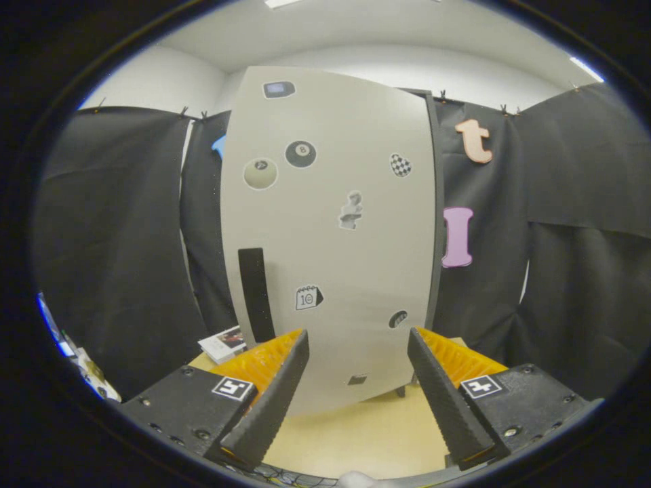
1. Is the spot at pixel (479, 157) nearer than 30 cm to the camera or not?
no
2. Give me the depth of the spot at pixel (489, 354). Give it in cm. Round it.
82
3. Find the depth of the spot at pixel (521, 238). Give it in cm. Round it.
73
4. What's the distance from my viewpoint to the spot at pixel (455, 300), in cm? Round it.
86
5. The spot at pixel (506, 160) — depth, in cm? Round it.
71
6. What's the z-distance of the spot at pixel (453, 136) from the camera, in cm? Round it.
77
